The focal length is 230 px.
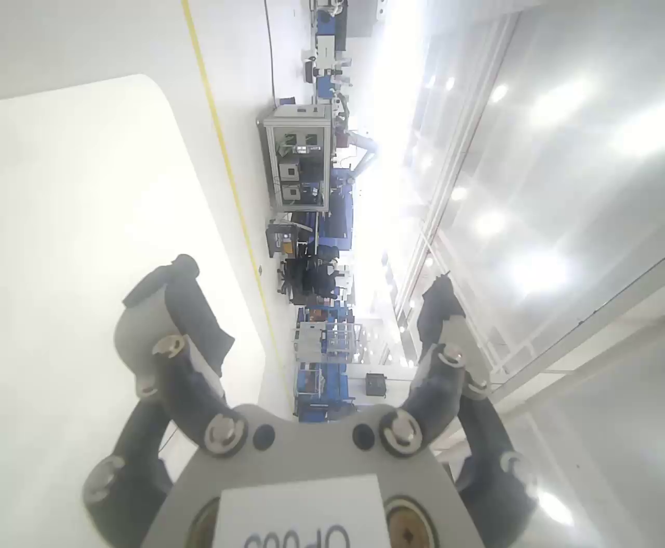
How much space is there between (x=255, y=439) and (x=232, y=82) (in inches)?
103.08

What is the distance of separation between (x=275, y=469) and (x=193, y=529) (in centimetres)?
2.1

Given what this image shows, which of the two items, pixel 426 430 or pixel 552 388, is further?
pixel 552 388

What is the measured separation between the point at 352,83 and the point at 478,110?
3195 millimetres

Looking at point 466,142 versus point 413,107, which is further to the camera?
point 413,107

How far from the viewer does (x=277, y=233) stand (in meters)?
3.274

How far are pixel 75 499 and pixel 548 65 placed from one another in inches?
202.30

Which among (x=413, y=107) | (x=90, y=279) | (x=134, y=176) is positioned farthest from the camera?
(x=413, y=107)

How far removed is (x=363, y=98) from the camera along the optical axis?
19.837 feet

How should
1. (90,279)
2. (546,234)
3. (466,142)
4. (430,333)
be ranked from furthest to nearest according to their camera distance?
(466,142) > (546,234) > (90,279) > (430,333)

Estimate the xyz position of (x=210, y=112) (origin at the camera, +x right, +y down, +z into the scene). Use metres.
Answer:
(-0.781, -1.136, 1.651)

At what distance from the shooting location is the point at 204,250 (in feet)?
1.653

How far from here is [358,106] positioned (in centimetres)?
608.9

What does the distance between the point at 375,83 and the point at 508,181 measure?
431.5 centimetres

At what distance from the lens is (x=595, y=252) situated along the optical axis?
2330 mm

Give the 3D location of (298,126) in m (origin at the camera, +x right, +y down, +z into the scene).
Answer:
(-0.237, -1.657, 2.629)

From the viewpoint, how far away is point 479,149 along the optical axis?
4532 mm

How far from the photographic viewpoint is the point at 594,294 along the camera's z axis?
2.208 meters

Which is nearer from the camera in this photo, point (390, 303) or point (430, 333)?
point (430, 333)

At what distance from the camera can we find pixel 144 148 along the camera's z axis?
0.339 metres

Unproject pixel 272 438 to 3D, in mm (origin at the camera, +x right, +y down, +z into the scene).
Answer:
(-14, 48, 67)

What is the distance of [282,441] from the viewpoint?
66mm

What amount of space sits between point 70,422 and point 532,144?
4914 millimetres
